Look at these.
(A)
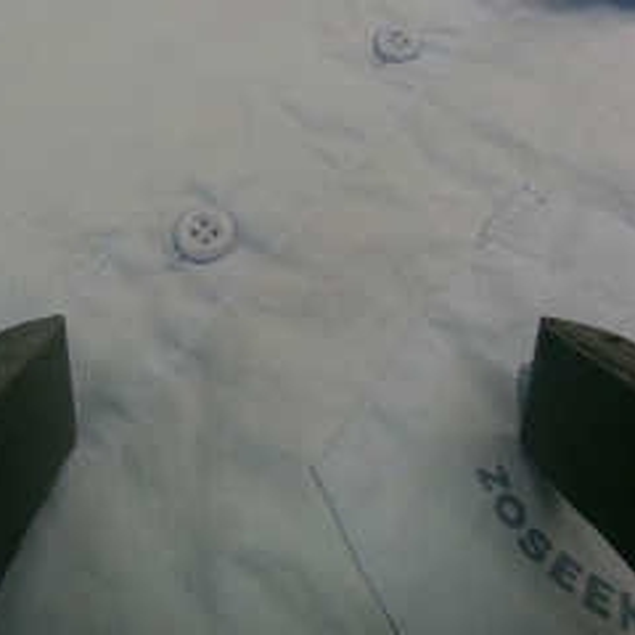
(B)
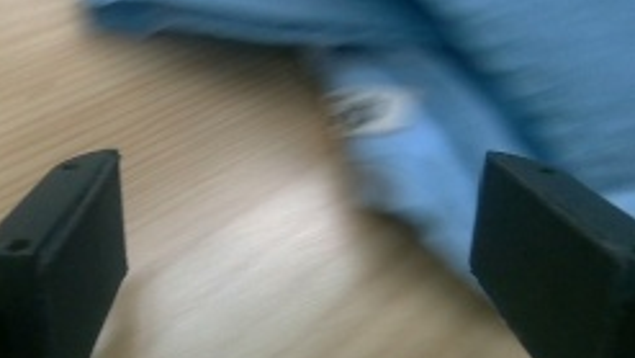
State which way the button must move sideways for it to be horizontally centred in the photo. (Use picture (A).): right
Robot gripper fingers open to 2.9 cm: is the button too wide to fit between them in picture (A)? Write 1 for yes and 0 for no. 0
